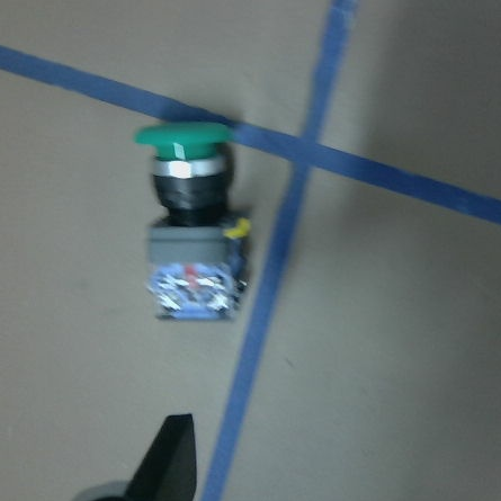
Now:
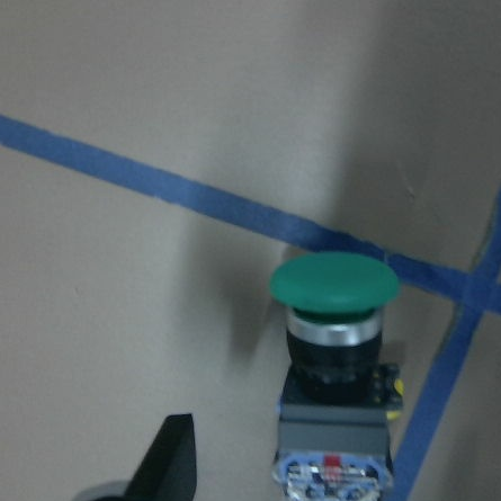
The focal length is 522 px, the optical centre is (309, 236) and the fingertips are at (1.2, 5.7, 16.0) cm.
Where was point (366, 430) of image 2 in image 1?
[213, 245]
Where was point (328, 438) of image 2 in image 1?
[185, 253]
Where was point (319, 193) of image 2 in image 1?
[180, 79]
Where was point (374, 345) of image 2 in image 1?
[219, 181]
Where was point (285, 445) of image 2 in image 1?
[155, 261]
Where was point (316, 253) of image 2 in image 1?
[178, 123]
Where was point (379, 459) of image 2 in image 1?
[224, 268]
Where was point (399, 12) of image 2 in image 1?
out of view
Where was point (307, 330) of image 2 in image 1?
[164, 167]
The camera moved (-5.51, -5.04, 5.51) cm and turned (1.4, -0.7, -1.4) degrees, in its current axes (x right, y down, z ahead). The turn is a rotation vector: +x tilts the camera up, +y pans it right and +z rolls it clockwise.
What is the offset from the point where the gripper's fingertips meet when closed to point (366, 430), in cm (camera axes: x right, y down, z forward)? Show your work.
Same point in image 1: (213, 245)
Lens distortion: small
Without the rotation = (213, 245) rotated by (-1.4, 0.7, 1.4) degrees = (219, 255)
Parallax in y = 255 - 430 = -175 px
Pixels from centre = 255 - 236 = 19 px
Depth = (focal length × move down - pixels from centre × move ahead) / parallax = (522 × (-5.04) - 19 × 5.51) / (-175) = (-2630.88 - 104.69) / (-175) = -2735.57 / (-175) = 15.6 cm
Right of the camera = (x - centre x) × depth / focal length = (366 - 309) × 15.6 / 522 = 1.7 cm
Down from the camera = (y - centre y) × depth / focal length = (430 - 236) × 15.6 / 522 = 5.8 cm
From the fingertips = (right, down, depth) - fingertips = (1.7, 5.8, 15.6) - (1.2, 5.7, 16.0) = (0.5, 0.1, -0.4) cm
Would closing now pinch that exact spot? yes
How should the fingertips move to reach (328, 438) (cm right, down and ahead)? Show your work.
Same point in image 1: (185, 253)
Lens distortion: small
Without the rotation = (185, 253) rotated by (-1.4, 0.7, 1.4) degrees = (191, 263)
Parallax in y = 263 - 438 = -175 px
Pixels from centre = 263 - 236 = 27 px
Depth = (focal length × move down - pixels from centre × move ahead) / parallax = (522 × (-5.04) - 27 × 5.51) / (-175) = (-2630.88 - 148.77) / (-175) = -2779.65 / (-175) = 15.9 cm
Right of the camera = (x - centre x) × depth / focal length = (328 - 309) × 15.9 / 522 = 0.6 cm
Down from the camera = (y - centre y) × depth / focal length = (438 - 236) × 15.9 / 522 = 6.2 cm
From the fingertips = (right, down, depth) - fingertips = (0.6, 6.2, 15.9) - (1.2, 5.7, 16.0) = (-0.6, 0.5, -0.1) cm
Would closing now pinch that exact spot? yes
